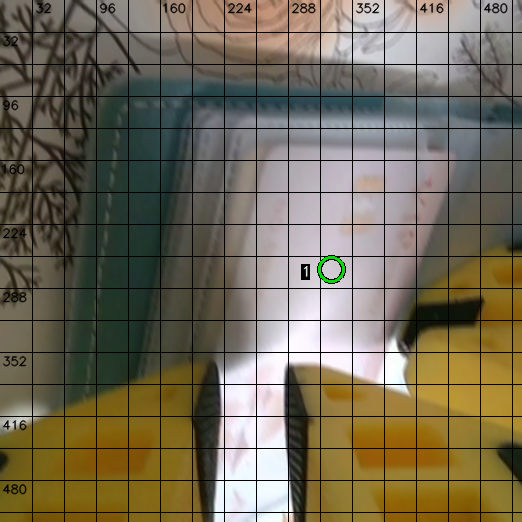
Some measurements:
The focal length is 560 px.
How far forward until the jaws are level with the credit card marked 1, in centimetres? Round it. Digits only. 2
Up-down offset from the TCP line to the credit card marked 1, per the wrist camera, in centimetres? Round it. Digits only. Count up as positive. 1
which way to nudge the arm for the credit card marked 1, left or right right
